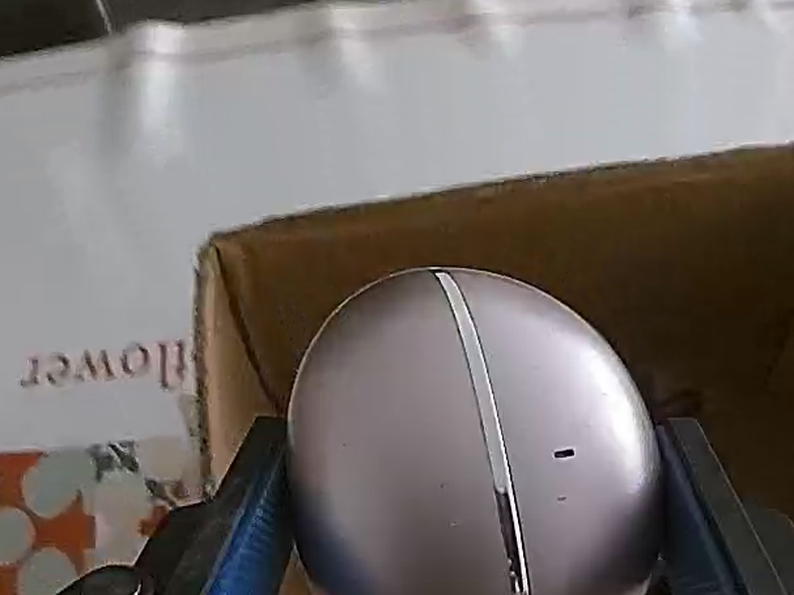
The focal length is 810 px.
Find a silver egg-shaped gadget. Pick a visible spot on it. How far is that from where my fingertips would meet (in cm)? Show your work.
Where the fingertips would meet: pixel (472, 444), depth ≈ 13.1 cm
Silver egg-shaped gadget: pixel (471, 445), depth ≈ 9.6 cm
Forward = object depth − fingertip depth = 9.6 − 13.1 = -3.5 cm
Right of the fingertips ≈ 0.0 cm
Down from the fingertips ≈ -0.9 cm
Total distance = √(forward² + right² + down²) = √((-3.5)² + 0.0² + (-0.9)²) = 3.6 cm
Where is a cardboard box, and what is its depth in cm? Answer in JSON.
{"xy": [726, 273], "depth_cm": 29.3}
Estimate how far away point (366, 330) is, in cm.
10.6
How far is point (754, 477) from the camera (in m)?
0.323
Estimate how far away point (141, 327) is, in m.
0.375
